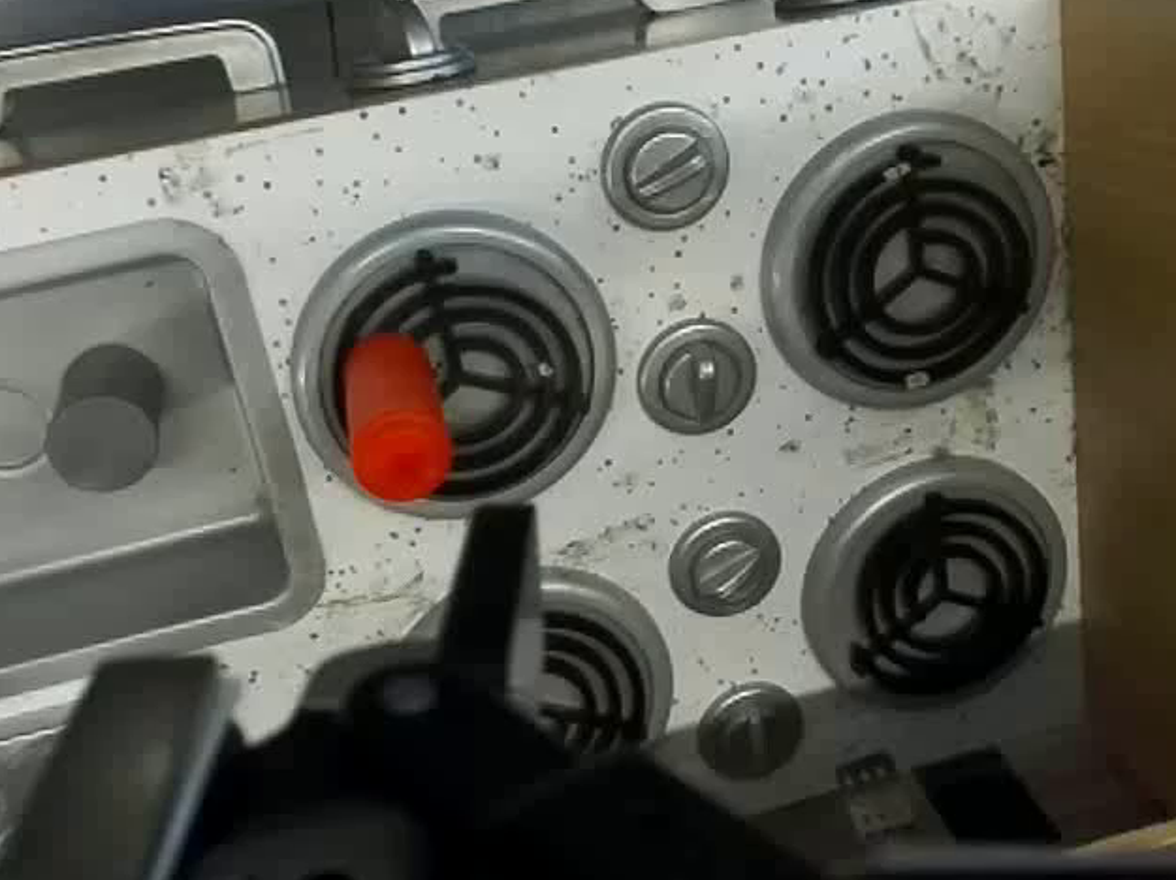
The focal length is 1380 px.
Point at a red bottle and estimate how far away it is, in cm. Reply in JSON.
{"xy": [396, 416], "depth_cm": 46.8}
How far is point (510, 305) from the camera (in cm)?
55.9
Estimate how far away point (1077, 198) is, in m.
0.596
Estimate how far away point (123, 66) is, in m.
0.624
